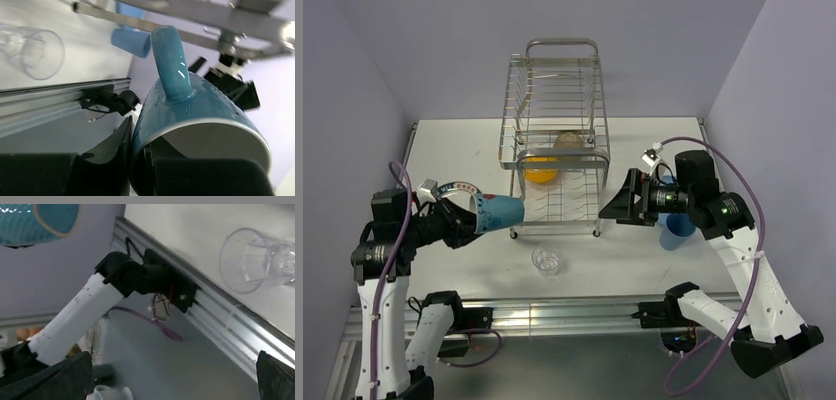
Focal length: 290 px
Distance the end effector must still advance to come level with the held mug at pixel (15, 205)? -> 15.4 cm.
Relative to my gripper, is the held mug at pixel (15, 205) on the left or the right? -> Left.
